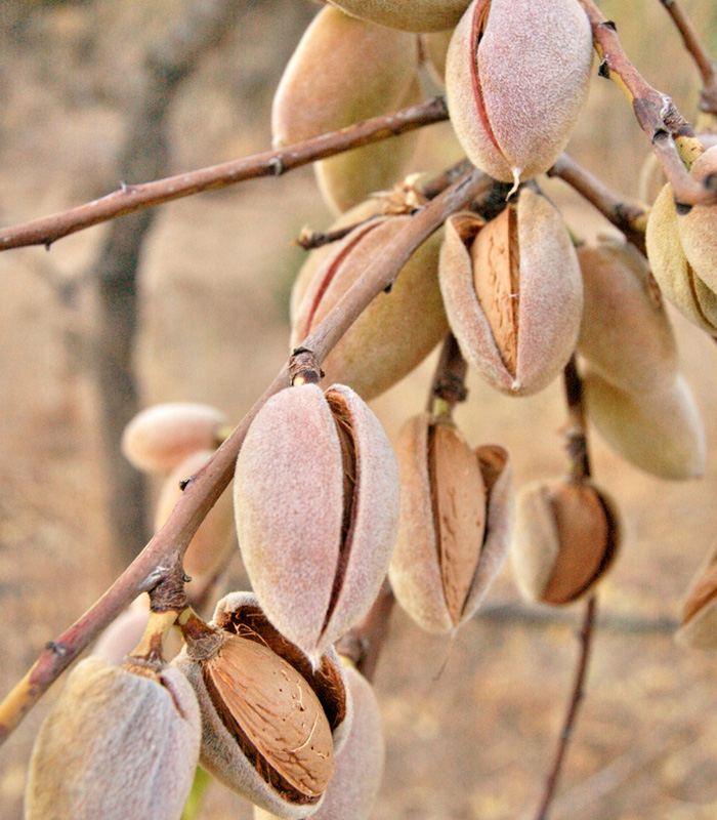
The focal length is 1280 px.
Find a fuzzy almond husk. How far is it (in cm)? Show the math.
Location: (317, 511)
Opposite edges: (314, 384), (314, 657)
Size in pixels = 657 - 384 = 273 px
True size ≈ 3.9 cm
Depth = focal length · true size / size in pixels = 1280 · 3.9 / 273 = 18.3 cm
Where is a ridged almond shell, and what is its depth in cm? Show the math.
Location: (449, 524)
Opposite edges: (445, 630), (451, 425)
Size in pixels = √((451 - 445)² + (630 - 425)²) = 205 px
True size ≈ 3.7 cm
Depth = focal length · true size / size in pixels = 1280 · 3.7 / 205 = 23.1 cm
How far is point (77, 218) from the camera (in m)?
0.217
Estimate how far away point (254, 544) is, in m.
0.182
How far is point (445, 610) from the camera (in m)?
0.227
